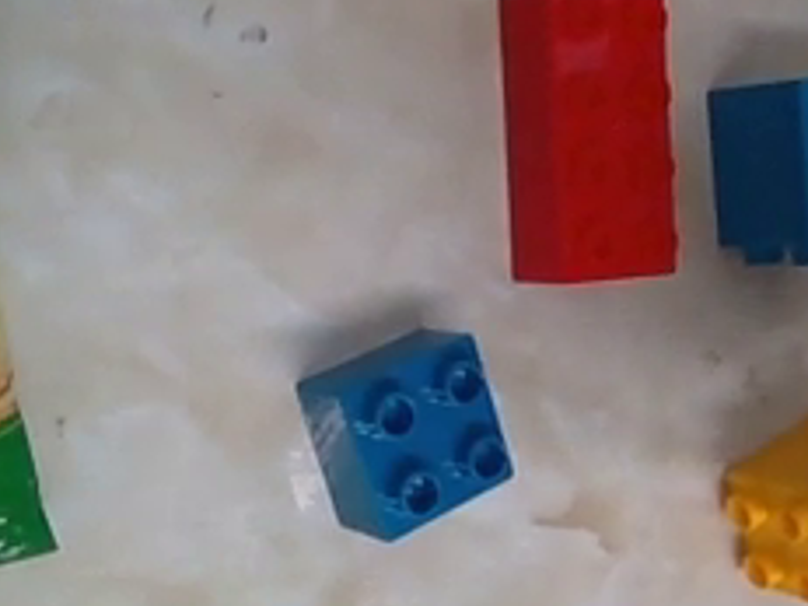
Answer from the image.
Q1. Which side of the frame, right or left, would you cut away to lose the blue brick at x=407, y=429 while keeping the blue lego at x=802, y=148?
A1. left

Q2. With the camera looking straight north, which compass direction, west or east, leads from the blue brick at x=407, y=429 toward the blue lego at x=802, y=148?
A2. east

